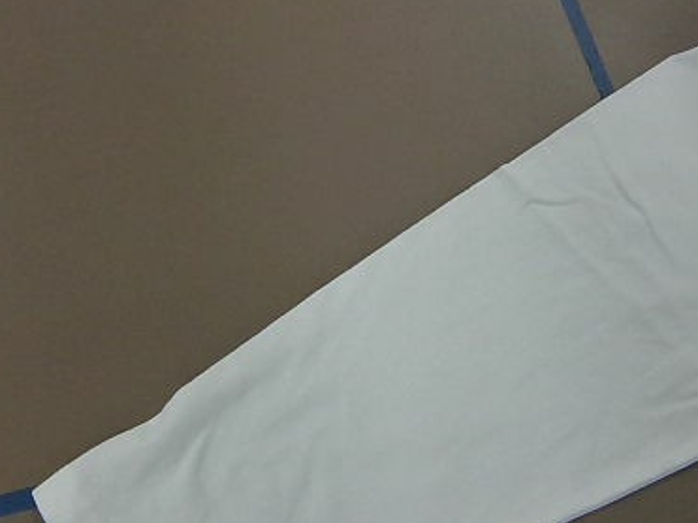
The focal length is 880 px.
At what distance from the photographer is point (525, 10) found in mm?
529

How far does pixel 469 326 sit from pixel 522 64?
6.51 inches

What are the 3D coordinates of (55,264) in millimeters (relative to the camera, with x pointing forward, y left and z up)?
(453, 152, -1)

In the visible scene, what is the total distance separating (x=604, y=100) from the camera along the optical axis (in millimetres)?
515

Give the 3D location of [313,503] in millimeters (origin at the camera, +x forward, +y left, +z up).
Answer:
(429, 17, -116)

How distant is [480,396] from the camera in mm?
453

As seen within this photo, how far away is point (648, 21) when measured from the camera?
21.09 inches

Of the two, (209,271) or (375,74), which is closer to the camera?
(209,271)

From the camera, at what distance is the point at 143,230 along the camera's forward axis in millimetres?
463

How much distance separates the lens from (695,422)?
46.0 cm

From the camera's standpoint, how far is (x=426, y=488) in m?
0.44

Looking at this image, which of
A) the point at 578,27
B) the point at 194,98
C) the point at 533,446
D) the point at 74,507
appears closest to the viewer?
the point at 74,507

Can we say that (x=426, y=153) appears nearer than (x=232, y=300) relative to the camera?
No

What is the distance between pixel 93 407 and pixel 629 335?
27.9 centimetres

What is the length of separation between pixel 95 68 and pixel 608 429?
13.38 inches

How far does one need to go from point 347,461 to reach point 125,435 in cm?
10.9

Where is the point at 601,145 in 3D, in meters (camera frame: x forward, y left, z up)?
(0.505, -0.146, 0.067)

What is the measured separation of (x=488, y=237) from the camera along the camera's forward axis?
0.48 m

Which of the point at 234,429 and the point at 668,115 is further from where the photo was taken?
the point at 668,115

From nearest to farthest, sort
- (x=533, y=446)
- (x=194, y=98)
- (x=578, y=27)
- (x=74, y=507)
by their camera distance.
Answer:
(x=74, y=507) < (x=533, y=446) < (x=194, y=98) < (x=578, y=27)

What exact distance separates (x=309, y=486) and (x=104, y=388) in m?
0.11

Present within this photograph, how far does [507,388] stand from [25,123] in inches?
11.61

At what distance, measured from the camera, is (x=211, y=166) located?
47.8 cm
